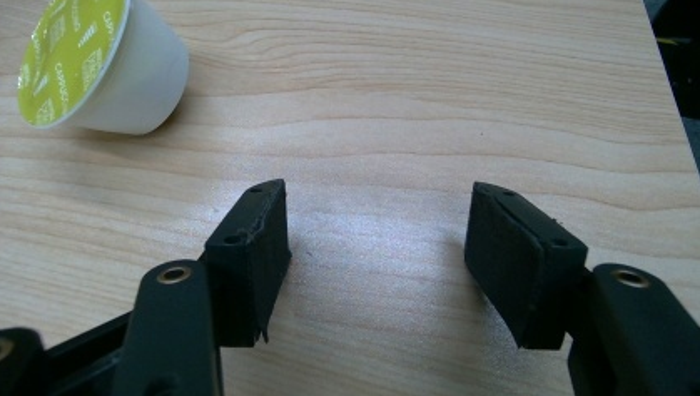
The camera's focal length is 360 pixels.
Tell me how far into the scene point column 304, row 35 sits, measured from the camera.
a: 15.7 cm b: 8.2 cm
a: 15.7 cm
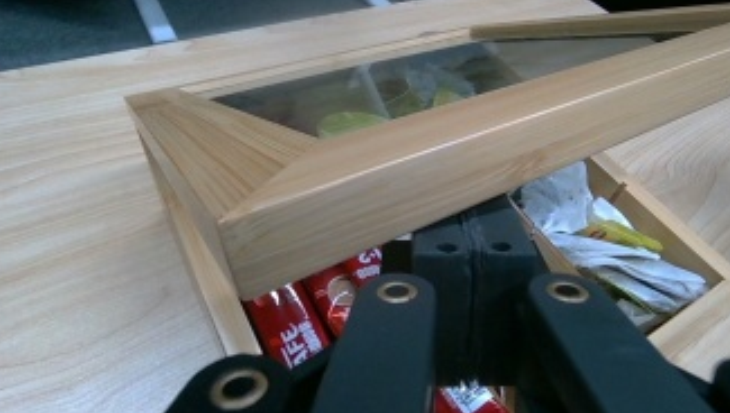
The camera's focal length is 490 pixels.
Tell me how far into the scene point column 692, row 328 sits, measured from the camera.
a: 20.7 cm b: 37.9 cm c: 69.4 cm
a: 20.7 cm
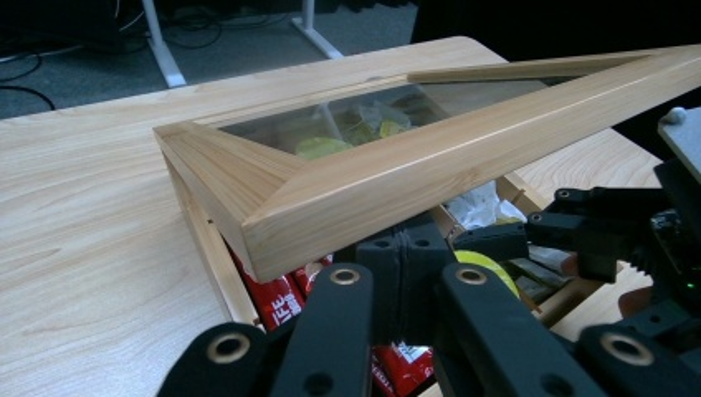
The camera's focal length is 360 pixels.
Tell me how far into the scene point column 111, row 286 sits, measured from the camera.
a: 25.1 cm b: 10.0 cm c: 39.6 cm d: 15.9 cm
a: 25.1 cm
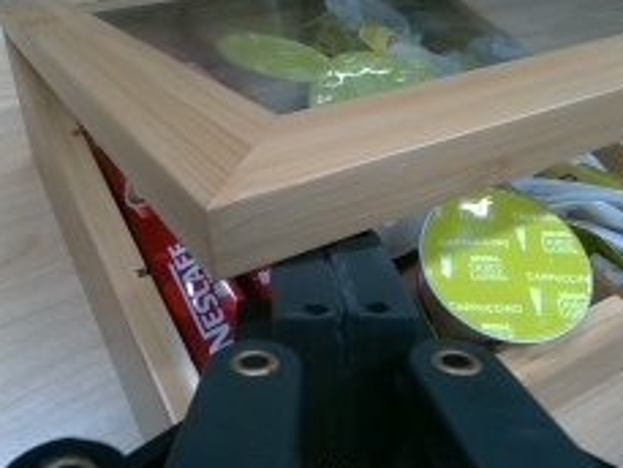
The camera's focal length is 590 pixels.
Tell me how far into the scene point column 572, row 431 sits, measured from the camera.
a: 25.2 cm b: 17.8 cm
a: 25.2 cm
